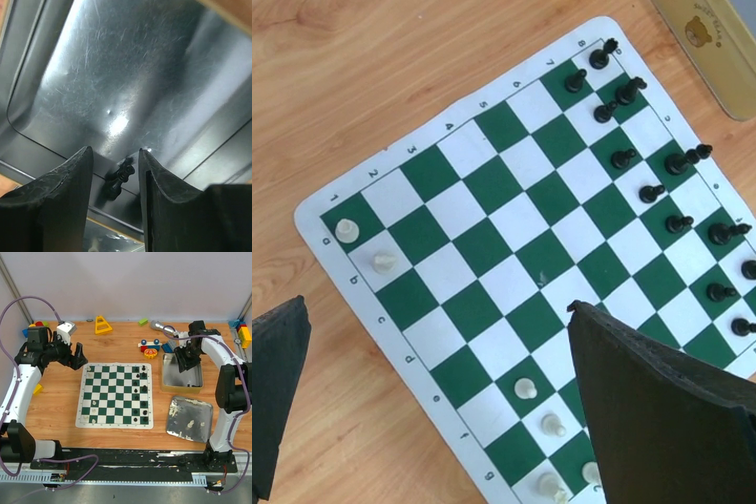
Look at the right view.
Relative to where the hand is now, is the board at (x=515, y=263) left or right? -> From what I can see, right.
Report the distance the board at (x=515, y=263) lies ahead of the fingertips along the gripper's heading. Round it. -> 6 inches forward.
